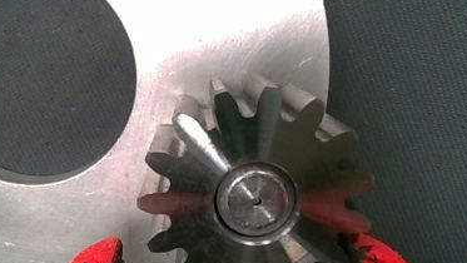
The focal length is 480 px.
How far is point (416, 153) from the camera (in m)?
0.124
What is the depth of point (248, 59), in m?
0.109
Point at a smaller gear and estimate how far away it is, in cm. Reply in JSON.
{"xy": [256, 184], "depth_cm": 8.7}
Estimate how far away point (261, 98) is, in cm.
8.5
